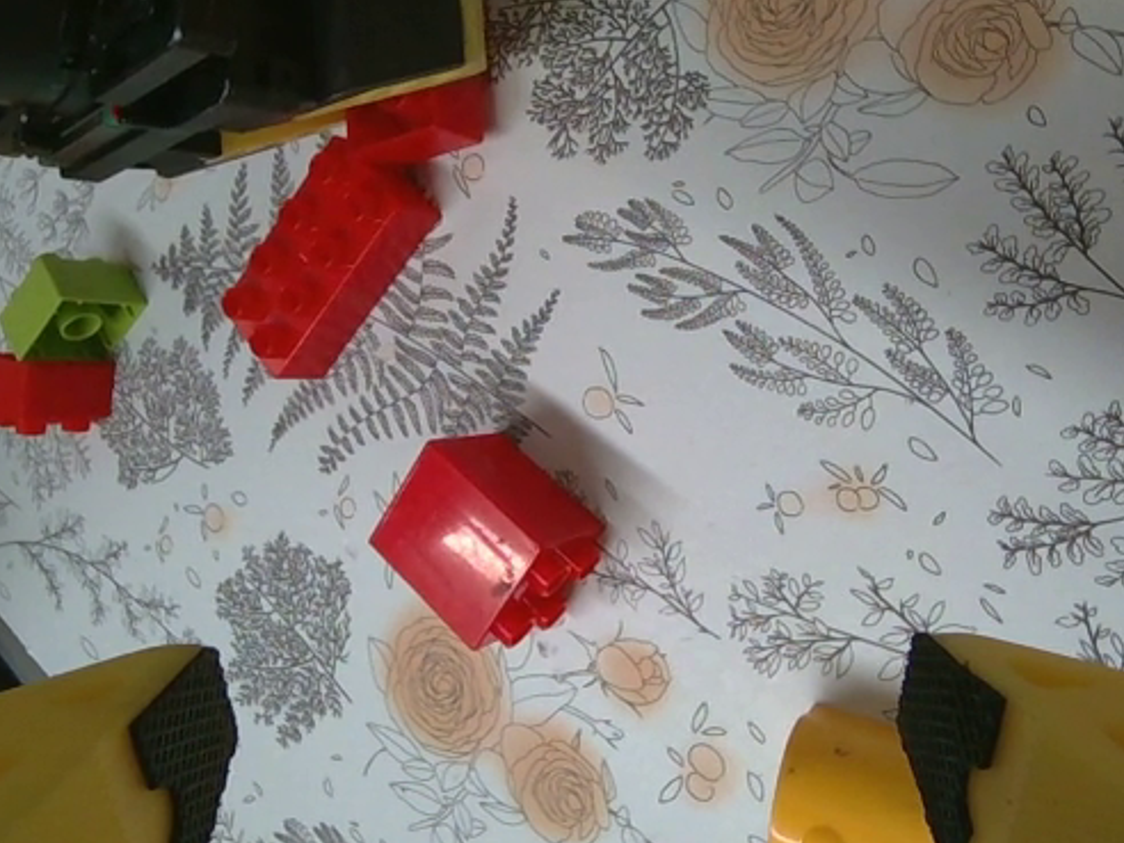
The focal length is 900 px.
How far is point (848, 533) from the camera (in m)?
0.192
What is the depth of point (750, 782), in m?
0.201
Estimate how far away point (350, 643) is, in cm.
25.9
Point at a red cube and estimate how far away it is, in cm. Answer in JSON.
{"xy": [494, 547], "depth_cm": 19.8}
